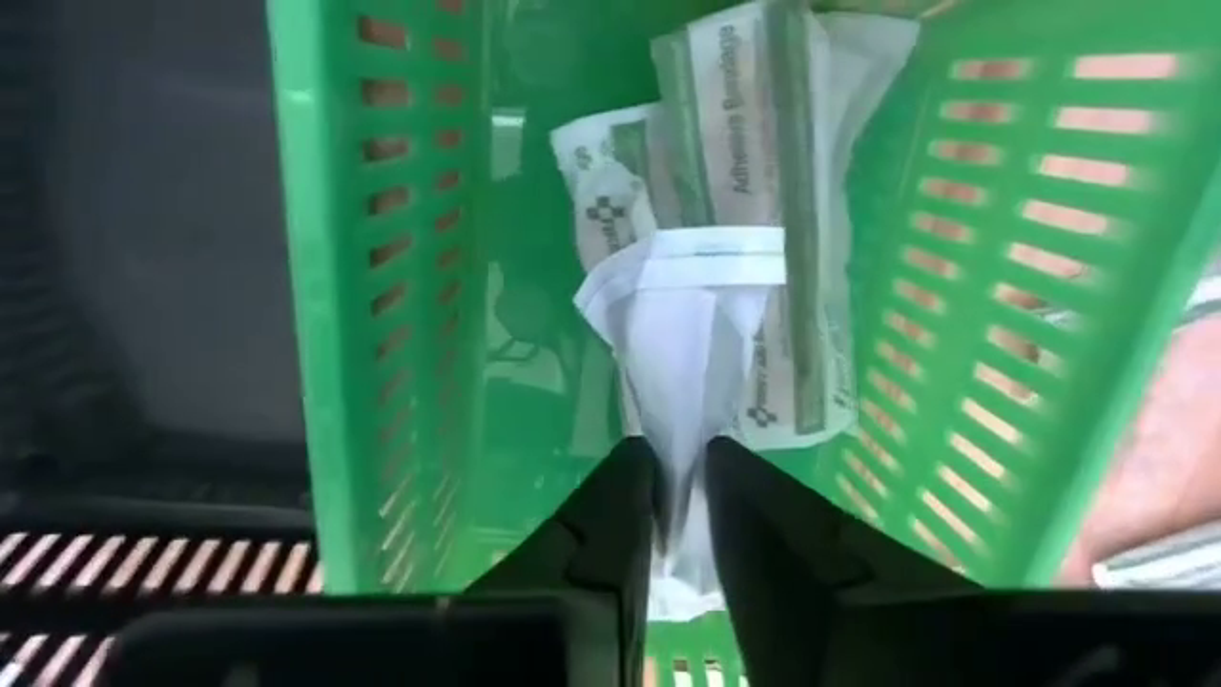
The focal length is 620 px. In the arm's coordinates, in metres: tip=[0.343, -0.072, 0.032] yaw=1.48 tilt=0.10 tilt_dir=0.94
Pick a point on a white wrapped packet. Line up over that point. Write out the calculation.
White wrapped packet: pixel (672, 363)
Where the gripper would land: (672, 457)
Offset right in the image ≈ -0.001 m
Offset up in the image ≈ 0.021 m
Image right, in the arm's axes = (cos(yaw), sin(yaw)) = (cos(1.48), sin(1.48)) = (0.091, 0.996)
Image up, in the arm's axes = (-sin(yaw), cos(yaw)) = (-0.996, 0.091)
Move = offset right · image right + offset up · image up = -0.001 · (0.091, 0.996) + 0.021 · (-0.996, 0.091) = (-0.021, 0.001) m
New position = tip + move = (0.343, -0.072) + (-0.021, 0.001) = (0.322, -0.071) m
Distance to move = √((-0.021)² + 0.001²) = 0.021 m
Lined up to begin with (within 0.02 m)? 0.021 ≥ 0.02, so no
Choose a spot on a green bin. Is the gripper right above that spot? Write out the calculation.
Green bin: pixel (384, 287)
Where the gripper would land: (672, 457)
Offset right in the image ≈ -0.042 m
Offset up in the image ≈ 0.035 m
Image right, in the arm's axes = (cos(yaw), sin(yaw)) = (cos(1.48), sin(1.48)) = (0.091, 0.996)
Image up, in the arm's axes = (-sin(yaw), cos(yaw)) = (-0.996, 0.091)
Move = offset right · image right + offset up · image up = -0.042 · (0.091, 0.996) + 0.035 · (-0.996, 0.091) = (-0.039, -0.039) m
New position = tip + move = (0.343, -0.072) + (-0.039, -0.039) = (0.304, -0.111) m
Distance to move = √((-0.039)² + (-0.039)²) = 0.055 m
Lined up (within 0.02 m)? 0.055 ≥ 0.02, so no
